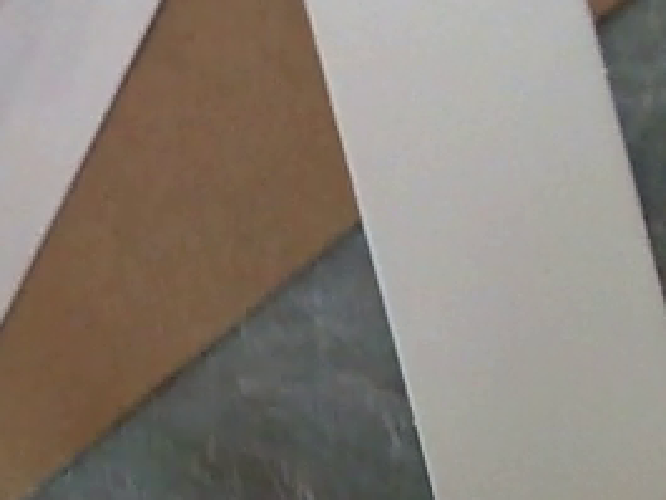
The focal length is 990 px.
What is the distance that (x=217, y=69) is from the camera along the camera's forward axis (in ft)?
0.34

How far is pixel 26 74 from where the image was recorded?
110mm

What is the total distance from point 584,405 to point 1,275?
0.07m

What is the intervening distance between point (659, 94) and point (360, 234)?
0.100 ft

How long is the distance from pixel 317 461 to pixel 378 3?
0.05 m

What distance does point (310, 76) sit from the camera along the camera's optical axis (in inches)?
4.02

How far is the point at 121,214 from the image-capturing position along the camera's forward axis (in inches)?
4.24

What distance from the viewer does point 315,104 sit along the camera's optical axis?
0.10 meters

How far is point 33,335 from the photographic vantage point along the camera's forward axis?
0.364ft

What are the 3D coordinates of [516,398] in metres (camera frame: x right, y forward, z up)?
(0.018, 0.097, -0.014)

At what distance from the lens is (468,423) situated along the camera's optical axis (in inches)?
3.88

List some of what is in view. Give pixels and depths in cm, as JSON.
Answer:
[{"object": "white mat", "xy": [488, 207], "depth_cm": 9.8}]

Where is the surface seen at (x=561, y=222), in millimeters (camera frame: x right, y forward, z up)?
(21, 96, 3)

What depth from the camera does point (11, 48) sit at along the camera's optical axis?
111 millimetres
